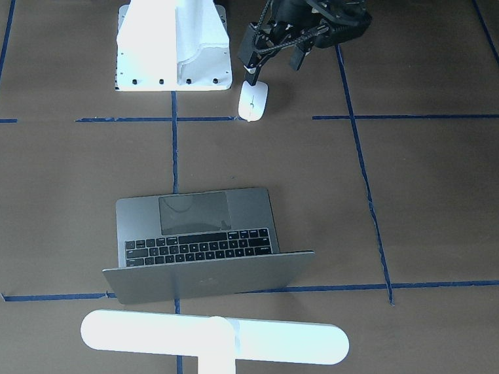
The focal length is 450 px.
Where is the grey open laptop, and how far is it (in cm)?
(154, 255), 85.2 cm
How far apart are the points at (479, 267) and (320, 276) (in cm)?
31.7
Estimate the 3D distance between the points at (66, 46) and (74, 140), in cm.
27.5
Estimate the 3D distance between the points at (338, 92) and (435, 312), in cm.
54.0
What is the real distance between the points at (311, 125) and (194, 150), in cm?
27.1
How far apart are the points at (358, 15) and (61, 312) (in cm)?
65.7
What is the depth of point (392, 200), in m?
0.938
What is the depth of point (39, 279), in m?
0.838
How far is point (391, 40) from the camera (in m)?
1.125
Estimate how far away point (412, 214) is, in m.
0.925
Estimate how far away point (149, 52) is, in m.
1.037
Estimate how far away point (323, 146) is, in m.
0.988
